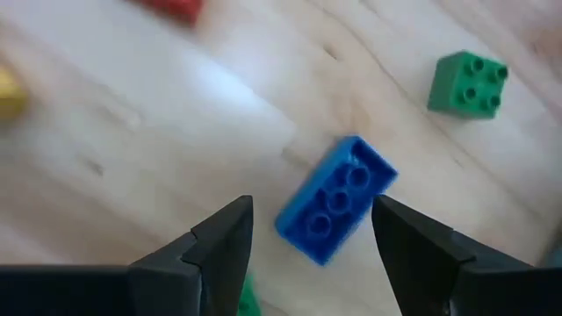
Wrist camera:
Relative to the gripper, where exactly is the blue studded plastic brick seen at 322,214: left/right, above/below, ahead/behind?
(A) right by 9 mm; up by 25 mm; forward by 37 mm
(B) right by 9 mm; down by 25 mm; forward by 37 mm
B
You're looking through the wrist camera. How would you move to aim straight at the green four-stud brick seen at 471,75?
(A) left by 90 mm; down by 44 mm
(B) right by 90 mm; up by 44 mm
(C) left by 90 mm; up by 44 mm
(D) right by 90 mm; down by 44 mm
B
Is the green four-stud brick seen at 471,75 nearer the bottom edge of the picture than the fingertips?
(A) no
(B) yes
A
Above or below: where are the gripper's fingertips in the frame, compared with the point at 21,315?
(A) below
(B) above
B
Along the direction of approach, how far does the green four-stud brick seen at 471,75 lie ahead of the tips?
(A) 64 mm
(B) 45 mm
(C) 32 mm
A
